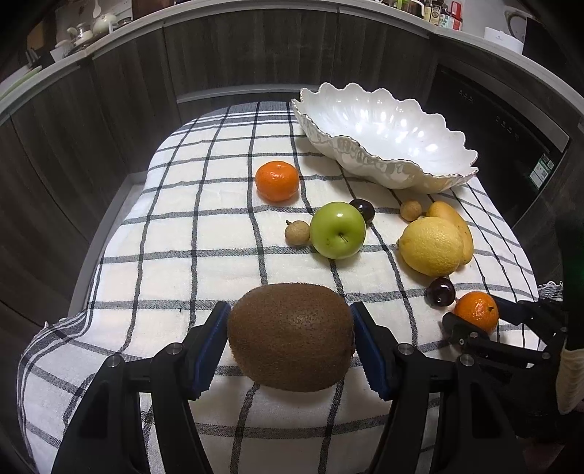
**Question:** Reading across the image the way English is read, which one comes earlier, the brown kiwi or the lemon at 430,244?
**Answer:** The brown kiwi.

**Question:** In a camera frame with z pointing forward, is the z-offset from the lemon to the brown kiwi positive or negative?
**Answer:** Negative.

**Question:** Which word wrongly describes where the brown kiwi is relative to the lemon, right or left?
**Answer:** Right.

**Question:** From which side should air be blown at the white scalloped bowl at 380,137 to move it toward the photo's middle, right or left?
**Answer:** Right.

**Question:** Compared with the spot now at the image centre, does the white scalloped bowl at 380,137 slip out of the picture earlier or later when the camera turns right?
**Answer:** Later.

